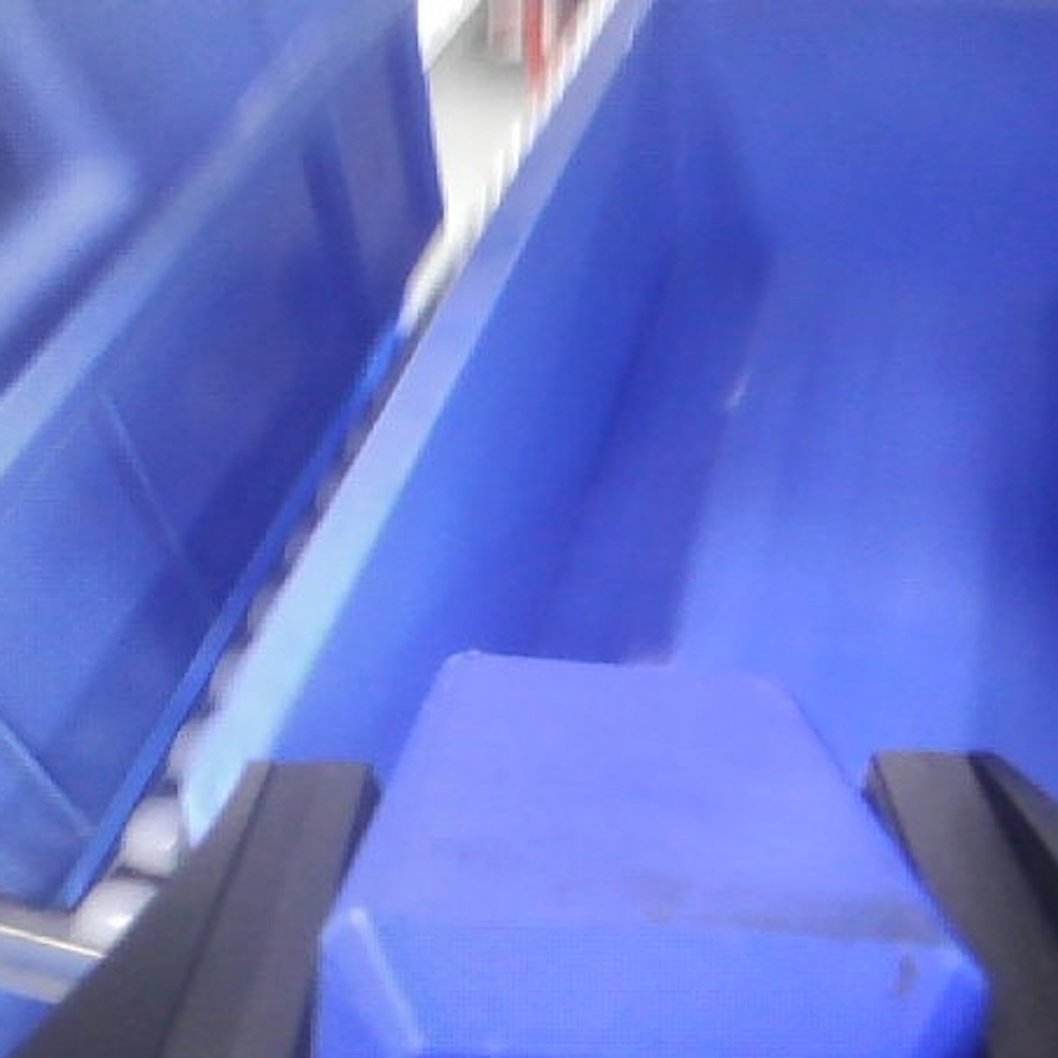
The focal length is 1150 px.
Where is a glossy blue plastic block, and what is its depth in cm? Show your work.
Location: (629, 905)
Edges: (344, 888), (919, 888)
Size in pixels = 919 - 344 = 575 px
Real size ≈ 3.7 cm
Depth = focal length * real size / size in pixels = 1150 * 3.7 / 575 = 7.4 cm
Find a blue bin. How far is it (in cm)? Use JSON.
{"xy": [893, 360], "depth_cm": 60.0}
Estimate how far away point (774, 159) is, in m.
0.609
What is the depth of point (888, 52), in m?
0.552
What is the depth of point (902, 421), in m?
0.571
